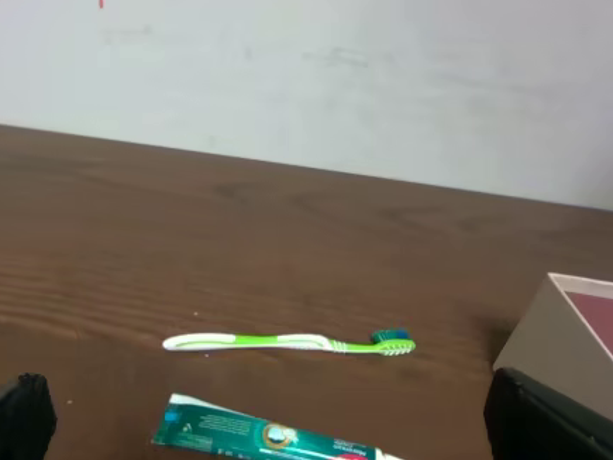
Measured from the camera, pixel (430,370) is 34.6 cm away.
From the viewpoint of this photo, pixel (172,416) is 25.9 cm away.
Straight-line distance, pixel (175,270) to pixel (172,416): 15.0 cm.
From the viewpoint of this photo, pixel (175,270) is 38.5 cm away.
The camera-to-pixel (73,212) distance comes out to 42.7 cm.
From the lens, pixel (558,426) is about 7.7 cm away.
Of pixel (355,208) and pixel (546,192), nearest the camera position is pixel (355,208).
